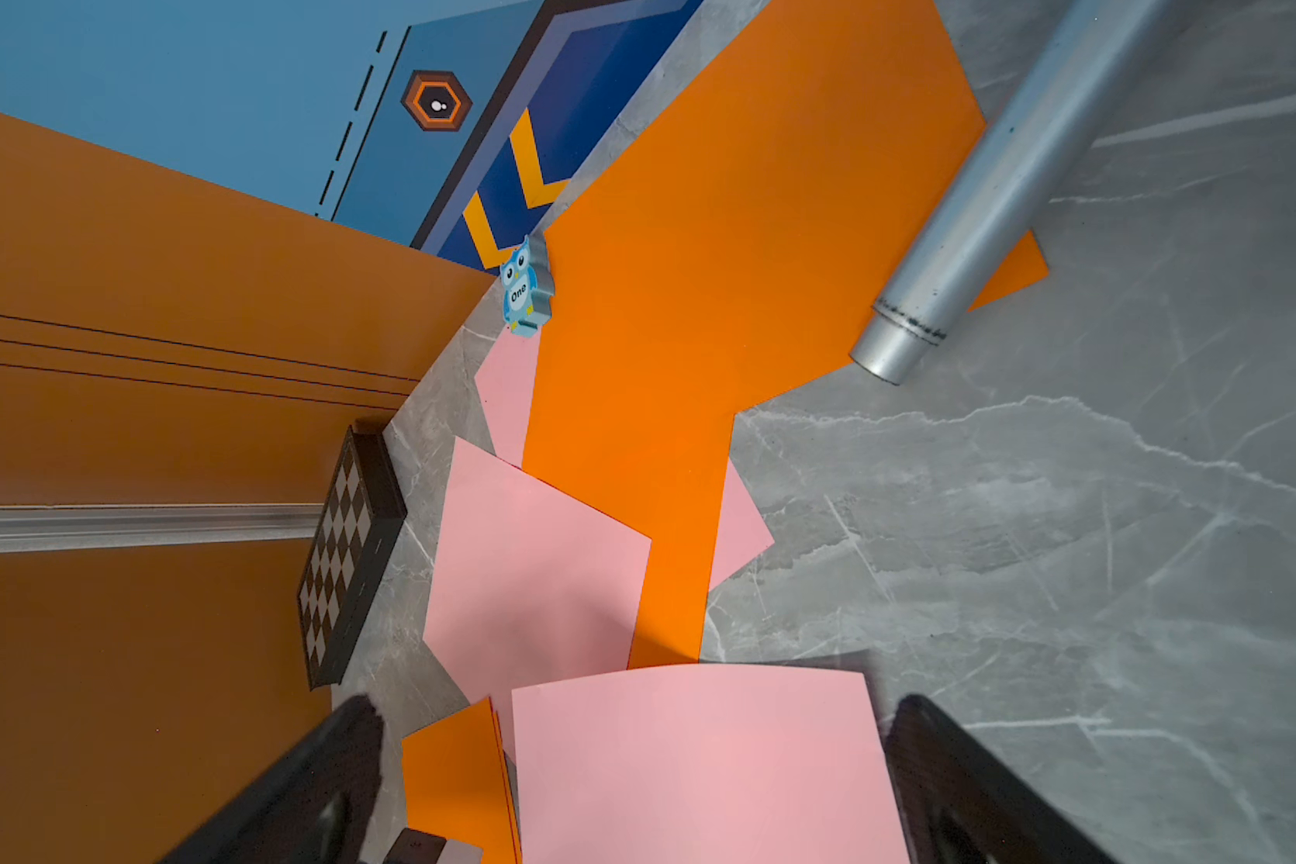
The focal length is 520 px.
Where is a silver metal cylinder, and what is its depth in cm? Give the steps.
Location: (1119, 19)
Edges: (984, 134), (1056, 185)
Apparent size = sqrt((1056 - 984)^2 + (185 - 134)^2) = 88 px
Actual size: about 3.0 cm
Depth = focal length * actual size / apparent size = 520 * 3.0 / 88 = 17.7 cm
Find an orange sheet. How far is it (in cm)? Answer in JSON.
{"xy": [731, 245], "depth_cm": 31.2}
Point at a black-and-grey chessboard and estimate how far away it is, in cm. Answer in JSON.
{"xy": [364, 516], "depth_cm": 61.9}
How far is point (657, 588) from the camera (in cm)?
33.0
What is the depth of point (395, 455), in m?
0.671
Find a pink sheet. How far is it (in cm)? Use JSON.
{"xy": [706, 778], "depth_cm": 28.8}
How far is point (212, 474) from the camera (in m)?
0.724
